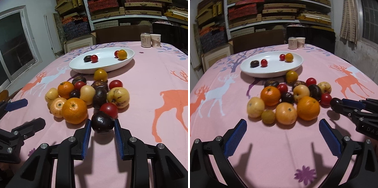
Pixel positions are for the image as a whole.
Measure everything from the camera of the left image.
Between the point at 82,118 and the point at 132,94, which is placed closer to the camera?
the point at 82,118

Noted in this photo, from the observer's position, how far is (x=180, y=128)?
0.097 metres

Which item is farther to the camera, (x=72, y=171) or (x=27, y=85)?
(x=27, y=85)

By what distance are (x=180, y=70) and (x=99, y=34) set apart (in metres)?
1.385

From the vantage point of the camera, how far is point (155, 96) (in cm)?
16.8

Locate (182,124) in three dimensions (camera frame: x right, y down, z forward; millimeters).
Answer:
(147, 50, 101)

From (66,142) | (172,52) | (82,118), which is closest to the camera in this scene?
(66,142)

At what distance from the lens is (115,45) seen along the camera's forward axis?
23.16 inches

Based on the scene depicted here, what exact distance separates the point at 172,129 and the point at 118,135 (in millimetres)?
103

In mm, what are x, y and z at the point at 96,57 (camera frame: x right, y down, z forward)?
(7, -146, 359)

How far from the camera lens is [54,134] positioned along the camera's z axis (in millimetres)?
161

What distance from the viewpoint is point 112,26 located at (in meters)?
1.141

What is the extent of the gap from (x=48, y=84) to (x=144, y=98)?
1.091 ft

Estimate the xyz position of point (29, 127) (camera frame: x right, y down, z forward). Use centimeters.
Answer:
(-8.6, 4.2, 9.8)

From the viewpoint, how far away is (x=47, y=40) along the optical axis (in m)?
1.301

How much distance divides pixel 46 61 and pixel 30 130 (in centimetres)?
160.9

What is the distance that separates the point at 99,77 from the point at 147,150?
0.200 m

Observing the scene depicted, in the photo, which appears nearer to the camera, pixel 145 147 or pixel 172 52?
pixel 145 147

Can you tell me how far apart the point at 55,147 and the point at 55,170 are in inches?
3.23

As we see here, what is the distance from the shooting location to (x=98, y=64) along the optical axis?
35.1 cm

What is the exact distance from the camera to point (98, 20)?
1149mm

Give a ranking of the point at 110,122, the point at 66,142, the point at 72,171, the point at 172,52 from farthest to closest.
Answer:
the point at 172,52 > the point at 110,122 > the point at 66,142 > the point at 72,171

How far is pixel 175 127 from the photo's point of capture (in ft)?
0.337
